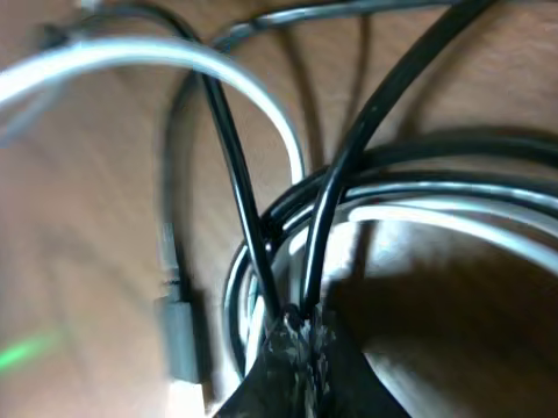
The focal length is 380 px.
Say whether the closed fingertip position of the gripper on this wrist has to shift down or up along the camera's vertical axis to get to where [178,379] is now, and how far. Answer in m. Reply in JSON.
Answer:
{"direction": "down", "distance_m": 0.026}

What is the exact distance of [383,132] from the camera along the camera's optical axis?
0.089 m

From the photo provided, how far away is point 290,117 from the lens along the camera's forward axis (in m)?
0.102

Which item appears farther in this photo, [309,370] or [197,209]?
[197,209]

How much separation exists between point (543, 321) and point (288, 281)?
59 millimetres

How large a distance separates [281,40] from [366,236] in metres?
0.057

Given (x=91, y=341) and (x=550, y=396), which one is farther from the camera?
(x=91, y=341)

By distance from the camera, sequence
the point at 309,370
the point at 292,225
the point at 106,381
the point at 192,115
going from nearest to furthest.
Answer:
the point at 309,370 → the point at 292,225 → the point at 192,115 → the point at 106,381

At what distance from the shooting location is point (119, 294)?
151 millimetres

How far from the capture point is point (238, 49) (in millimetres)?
109

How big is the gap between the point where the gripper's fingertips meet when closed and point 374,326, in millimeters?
20

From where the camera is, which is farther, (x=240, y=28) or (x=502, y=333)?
(x=240, y=28)

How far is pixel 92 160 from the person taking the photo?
0.499 ft

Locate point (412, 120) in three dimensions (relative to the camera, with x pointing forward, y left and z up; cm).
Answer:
(8.5, -3.1, 2.1)

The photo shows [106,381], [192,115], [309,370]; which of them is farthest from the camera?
[106,381]

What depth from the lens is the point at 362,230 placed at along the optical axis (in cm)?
9.5

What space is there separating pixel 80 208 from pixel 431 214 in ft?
0.459

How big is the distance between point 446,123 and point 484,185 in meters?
0.017

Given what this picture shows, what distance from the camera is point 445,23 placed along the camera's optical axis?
0.254 feet

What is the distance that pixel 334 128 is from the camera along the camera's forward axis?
3.77 inches

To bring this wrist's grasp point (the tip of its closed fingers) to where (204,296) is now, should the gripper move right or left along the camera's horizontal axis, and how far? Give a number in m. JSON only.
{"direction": "left", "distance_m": 0.030}

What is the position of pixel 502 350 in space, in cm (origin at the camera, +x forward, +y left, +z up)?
(8.0, -4.9, -3.1)

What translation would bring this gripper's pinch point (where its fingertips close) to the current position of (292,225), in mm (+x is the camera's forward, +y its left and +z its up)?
(1, 2, 30)

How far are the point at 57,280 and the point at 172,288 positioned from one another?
3.04 inches

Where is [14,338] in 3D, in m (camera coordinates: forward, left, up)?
(0.203, 0.137, -0.067)

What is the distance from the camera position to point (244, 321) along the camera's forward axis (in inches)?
4.31
